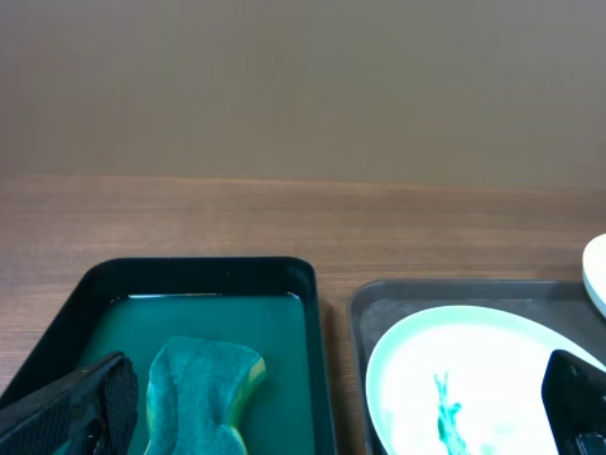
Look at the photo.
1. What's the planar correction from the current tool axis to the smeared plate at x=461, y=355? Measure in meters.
Right by 0.097 metres, down by 0.163 metres.
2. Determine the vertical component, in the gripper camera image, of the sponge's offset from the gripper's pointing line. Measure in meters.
Down by 0.127 metres.
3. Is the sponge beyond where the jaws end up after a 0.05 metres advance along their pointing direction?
Yes.
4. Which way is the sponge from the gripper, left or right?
Left.
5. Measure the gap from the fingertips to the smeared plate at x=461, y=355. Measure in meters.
0.261 metres.
